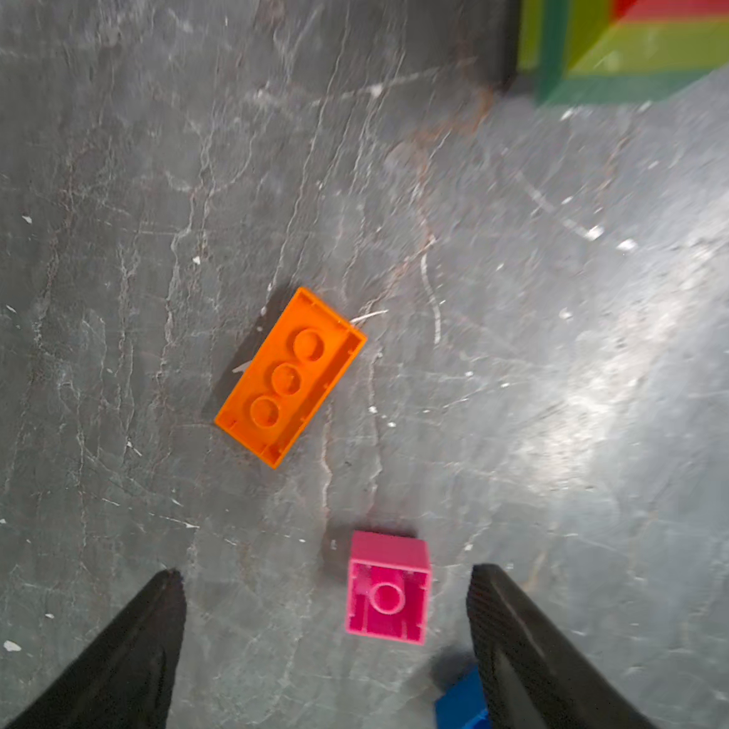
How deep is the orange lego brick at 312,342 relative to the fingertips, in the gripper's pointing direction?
around 8.8 cm
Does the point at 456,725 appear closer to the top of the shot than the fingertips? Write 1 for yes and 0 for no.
0
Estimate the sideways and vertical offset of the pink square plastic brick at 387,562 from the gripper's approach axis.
2.4 cm right and 5.1 cm down
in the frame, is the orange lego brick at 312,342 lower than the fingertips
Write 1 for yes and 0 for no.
0
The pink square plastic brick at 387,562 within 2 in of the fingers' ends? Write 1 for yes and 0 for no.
0
